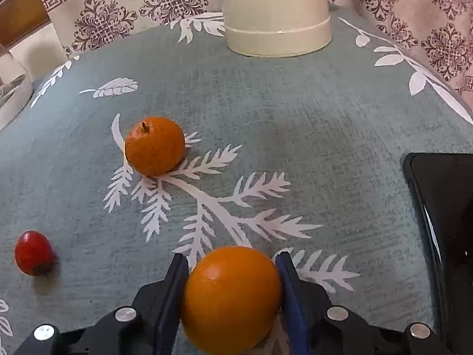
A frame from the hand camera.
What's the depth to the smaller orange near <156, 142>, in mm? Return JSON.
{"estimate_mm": 164}
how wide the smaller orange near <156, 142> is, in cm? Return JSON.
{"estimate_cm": 3.9}
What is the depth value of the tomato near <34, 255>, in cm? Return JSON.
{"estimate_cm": 13.8}
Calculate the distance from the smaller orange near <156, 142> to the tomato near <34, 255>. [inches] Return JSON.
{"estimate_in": 4.2}
